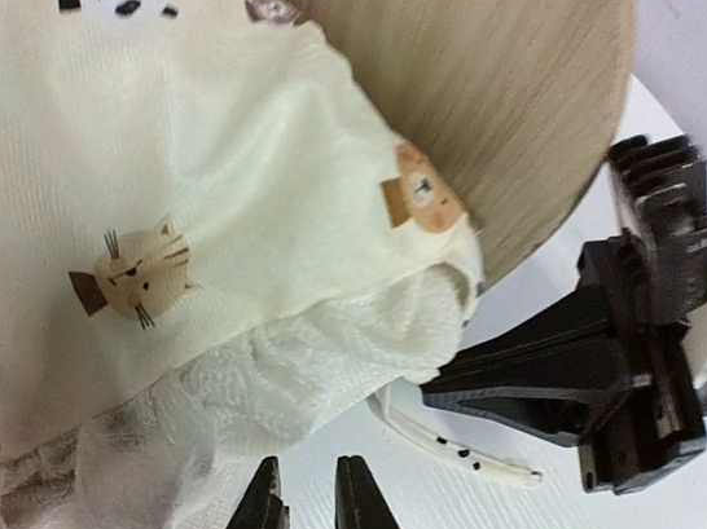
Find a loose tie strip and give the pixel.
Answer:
(460,445)

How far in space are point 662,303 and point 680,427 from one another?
52mm

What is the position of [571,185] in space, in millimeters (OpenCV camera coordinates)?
(60, -21, 110)

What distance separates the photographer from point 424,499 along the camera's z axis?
215 millimetres

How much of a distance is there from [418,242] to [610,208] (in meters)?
0.313

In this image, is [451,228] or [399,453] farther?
[399,453]

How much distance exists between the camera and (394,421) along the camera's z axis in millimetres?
231

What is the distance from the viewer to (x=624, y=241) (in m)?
0.169

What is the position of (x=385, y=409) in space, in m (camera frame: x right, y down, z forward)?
(0.018, 0.079, 0.232)

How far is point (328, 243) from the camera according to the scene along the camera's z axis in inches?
4.48

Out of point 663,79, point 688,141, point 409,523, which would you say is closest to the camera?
point 688,141

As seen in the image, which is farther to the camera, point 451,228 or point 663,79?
point 663,79

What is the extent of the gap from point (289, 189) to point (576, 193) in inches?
3.12

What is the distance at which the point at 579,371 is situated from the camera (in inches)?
5.68

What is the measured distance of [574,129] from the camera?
10.1cm

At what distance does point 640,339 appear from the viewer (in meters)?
0.141

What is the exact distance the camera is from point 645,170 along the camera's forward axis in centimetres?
9.4

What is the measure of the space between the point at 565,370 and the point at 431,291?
0.069 meters
